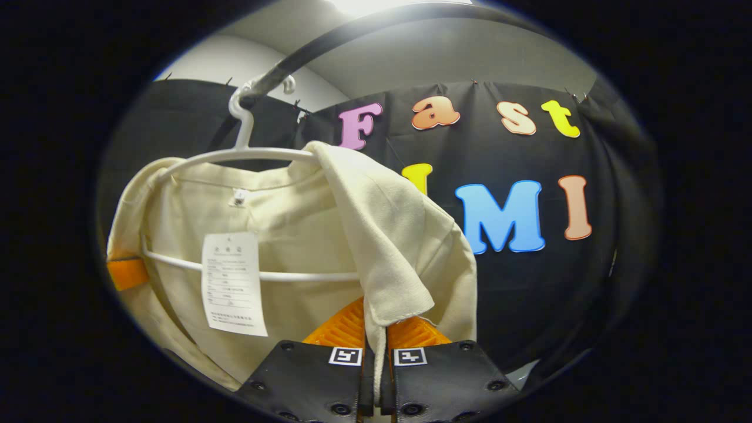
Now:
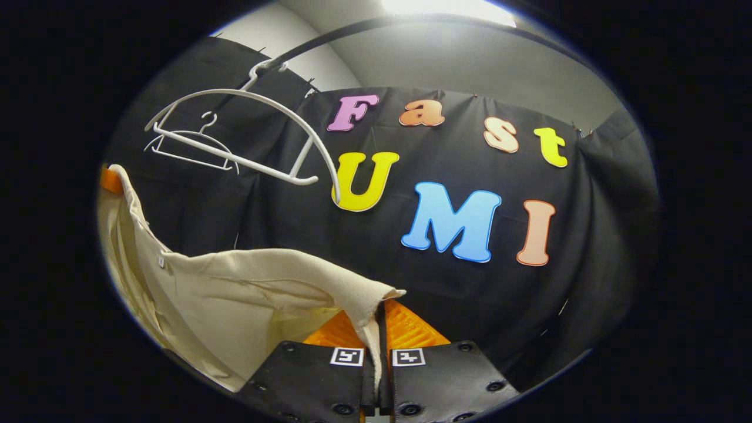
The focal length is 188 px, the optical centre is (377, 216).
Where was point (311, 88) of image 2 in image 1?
[301, 111]
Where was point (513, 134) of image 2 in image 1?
[526, 114]
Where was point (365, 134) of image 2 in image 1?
[382, 149]
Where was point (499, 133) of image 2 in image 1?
[514, 117]
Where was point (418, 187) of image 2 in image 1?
[458, 192]
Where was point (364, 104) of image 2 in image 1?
[368, 116]
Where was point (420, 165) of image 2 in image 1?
[453, 169]
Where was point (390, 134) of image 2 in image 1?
[410, 142]
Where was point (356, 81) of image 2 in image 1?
[342, 94]
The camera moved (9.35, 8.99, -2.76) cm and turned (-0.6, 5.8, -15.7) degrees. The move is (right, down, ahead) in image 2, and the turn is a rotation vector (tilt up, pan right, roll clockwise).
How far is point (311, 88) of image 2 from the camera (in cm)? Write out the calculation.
Match in image 1: (301, 111)
Lens distortion: too large to triangulate
Depth: about 99.9 cm
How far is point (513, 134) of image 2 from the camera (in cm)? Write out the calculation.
Match in image 1: (526, 114)
Lens distortion: too large to triangulate
Depth: about 58.8 cm
